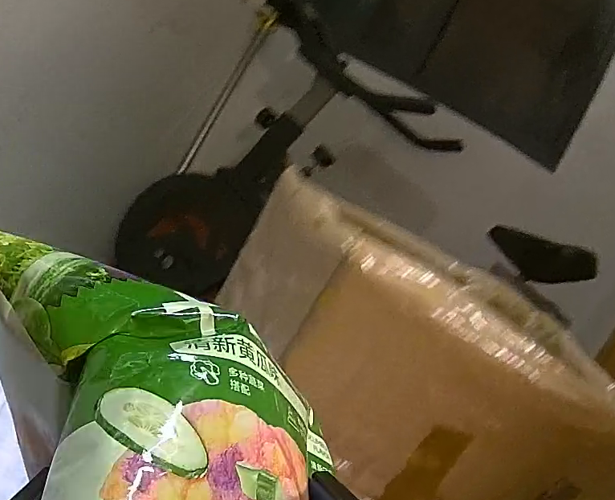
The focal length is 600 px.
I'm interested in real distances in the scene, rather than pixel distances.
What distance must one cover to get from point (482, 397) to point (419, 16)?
5.420ft

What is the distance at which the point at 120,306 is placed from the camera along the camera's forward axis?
0.445 ft

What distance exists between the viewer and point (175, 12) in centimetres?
144.7

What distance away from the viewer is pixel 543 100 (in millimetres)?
1491

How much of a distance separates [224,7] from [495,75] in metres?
0.777

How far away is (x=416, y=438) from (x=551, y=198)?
1.237 metres

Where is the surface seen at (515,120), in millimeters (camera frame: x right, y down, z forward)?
(569, -357, 1529)

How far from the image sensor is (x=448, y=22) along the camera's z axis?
169.3cm

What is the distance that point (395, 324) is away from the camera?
31.5cm

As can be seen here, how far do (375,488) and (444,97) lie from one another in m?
1.491

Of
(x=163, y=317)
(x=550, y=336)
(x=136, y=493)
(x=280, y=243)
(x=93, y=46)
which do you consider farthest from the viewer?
(x=93, y=46)

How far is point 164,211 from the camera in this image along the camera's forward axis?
152.9cm

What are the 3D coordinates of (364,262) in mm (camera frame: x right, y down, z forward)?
(30, 6, 322)

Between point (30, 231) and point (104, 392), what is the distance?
4.693ft

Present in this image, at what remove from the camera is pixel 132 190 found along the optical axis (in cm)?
164.0

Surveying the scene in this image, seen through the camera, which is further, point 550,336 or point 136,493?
point 550,336

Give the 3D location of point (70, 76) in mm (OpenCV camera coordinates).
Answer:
(-524, -413, 1264)

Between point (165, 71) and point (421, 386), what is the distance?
1395 millimetres

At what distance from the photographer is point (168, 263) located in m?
1.492

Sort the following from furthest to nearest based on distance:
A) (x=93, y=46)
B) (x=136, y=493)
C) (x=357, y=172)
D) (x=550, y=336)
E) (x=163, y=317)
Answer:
(x=357, y=172) > (x=93, y=46) > (x=550, y=336) > (x=163, y=317) > (x=136, y=493)

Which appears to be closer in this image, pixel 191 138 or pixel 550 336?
pixel 550 336

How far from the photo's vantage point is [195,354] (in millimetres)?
126

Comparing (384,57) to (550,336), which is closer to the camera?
(550,336)
